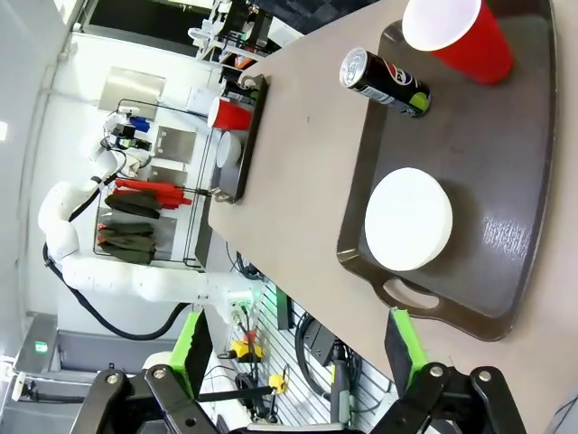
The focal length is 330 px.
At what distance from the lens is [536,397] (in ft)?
0.722

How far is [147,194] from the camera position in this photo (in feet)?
13.814

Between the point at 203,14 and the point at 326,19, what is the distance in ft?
13.648

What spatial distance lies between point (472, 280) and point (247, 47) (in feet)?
10.946

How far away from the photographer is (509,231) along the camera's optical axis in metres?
0.282

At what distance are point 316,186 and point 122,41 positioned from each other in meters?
4.380

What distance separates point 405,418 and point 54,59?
4.884 meters

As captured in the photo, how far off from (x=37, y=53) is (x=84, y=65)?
0.787 meters

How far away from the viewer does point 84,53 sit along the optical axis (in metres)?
3.306

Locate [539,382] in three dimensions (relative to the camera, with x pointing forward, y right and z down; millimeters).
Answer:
(223, 234, 150)

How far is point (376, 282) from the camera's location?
412 millimetres

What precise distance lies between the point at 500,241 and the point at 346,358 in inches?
17.52

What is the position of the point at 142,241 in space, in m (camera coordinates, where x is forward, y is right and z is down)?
(4.291, -2.131, 0.247)

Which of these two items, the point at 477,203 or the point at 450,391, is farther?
the point at 477,203

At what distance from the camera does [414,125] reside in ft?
1.337

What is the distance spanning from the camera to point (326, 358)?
72.0 cm

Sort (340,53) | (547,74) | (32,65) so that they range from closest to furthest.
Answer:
(547,74) < (340,53) < (32,65)

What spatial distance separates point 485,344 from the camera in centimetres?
28.7

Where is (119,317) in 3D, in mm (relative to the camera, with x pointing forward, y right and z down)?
(3959, -2391, 1285)

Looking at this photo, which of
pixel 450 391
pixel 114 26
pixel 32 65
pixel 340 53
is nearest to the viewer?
pixel 450 391

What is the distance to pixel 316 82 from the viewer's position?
65.6cm

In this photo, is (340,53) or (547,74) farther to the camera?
(340,53)
